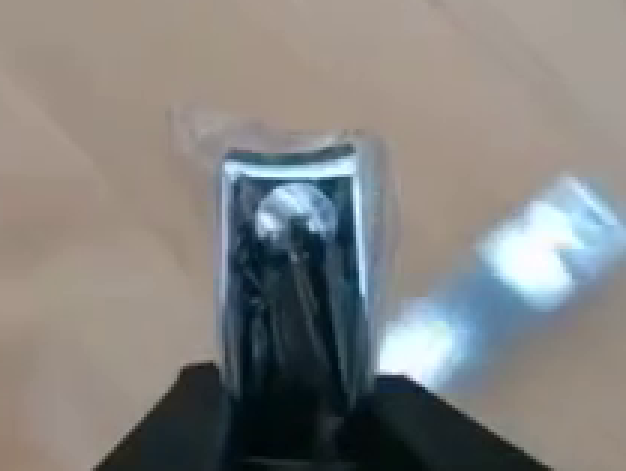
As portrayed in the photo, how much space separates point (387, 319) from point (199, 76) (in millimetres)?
81

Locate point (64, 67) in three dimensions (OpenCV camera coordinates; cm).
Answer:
(-6.6, -4.5, 25.1)

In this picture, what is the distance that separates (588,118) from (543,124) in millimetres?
11

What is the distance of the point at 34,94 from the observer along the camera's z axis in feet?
0.811

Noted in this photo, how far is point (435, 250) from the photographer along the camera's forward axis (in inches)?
9.20

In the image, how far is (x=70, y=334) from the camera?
0.716ft

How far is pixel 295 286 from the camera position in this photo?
0.318 ft

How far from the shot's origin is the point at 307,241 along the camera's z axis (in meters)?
0.097

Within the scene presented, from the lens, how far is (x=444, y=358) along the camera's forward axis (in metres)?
0.218

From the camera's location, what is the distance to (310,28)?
26.1 centimetres

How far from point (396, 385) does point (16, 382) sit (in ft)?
0.438

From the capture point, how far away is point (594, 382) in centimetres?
22.1

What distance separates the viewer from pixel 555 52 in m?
0.261

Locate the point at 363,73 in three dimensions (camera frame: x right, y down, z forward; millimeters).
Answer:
(12, -42, 255)

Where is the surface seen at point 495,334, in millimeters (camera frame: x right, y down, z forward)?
(39, 22, 221)
